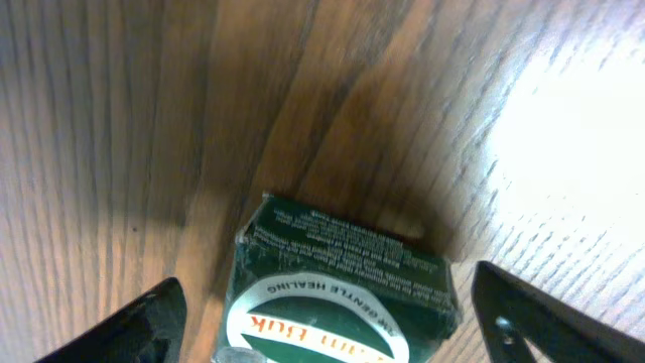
fingertip distance (the small green Zam-Buk box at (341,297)) (cm) = 1
